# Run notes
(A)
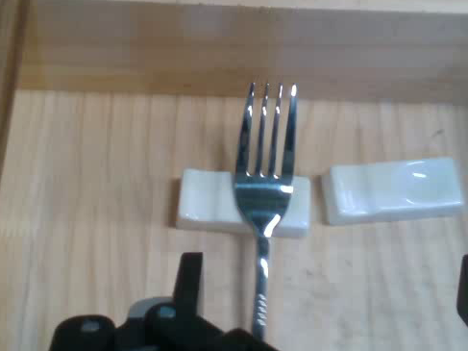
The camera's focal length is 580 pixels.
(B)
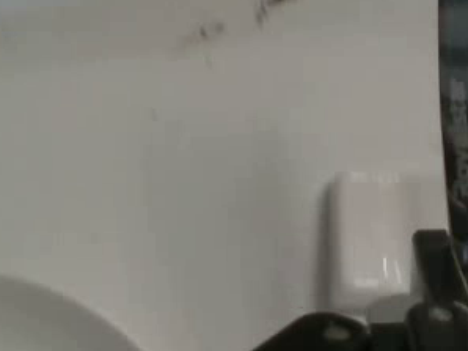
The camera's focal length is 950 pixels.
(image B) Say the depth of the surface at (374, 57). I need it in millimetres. 343
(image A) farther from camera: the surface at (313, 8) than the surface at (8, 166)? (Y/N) N
